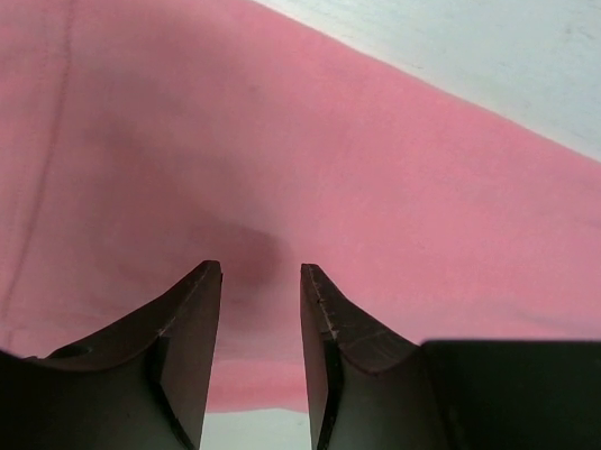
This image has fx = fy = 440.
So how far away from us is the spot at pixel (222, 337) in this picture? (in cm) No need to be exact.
21 cm
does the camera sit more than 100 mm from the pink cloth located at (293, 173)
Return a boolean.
true
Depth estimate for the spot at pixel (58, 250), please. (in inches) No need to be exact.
7 in
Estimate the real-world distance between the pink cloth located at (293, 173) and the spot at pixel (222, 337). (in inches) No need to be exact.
3 in
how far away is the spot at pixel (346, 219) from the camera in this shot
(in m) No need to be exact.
0.19 m
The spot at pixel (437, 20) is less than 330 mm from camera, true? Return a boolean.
true
